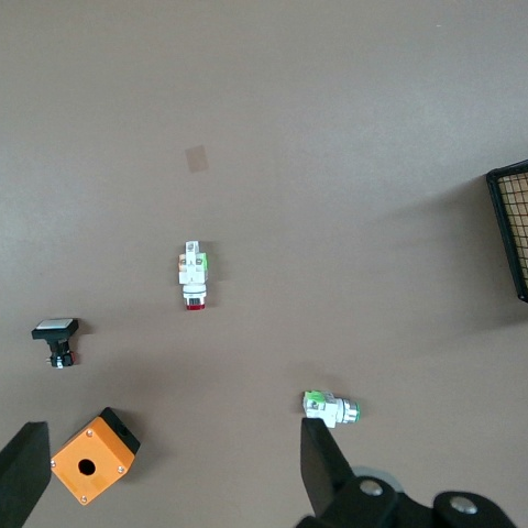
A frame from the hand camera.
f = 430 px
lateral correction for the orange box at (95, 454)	left
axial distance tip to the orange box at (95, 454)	0.331 m
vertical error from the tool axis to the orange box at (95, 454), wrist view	down 0.191 m
